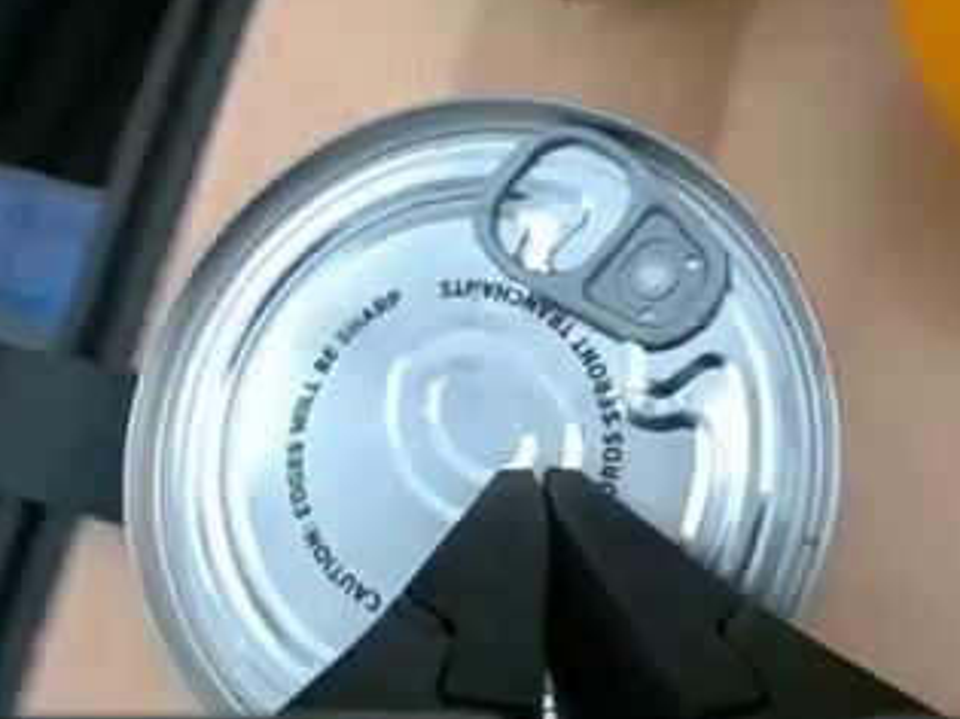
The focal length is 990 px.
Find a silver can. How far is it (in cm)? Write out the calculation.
Location: (483, 449)
Opposite edges: (129, 449), (816, 324)
Span in the image = √((816 - 129)² + (449 - 324)²) = 698 px
True span ≈ 8.3 cm
Depth = focal length × true span / span in the image = 990 × 8.3 / 698 = 11.8 cm
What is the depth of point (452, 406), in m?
0.12
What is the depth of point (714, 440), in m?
0.11
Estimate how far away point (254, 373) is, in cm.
12.0
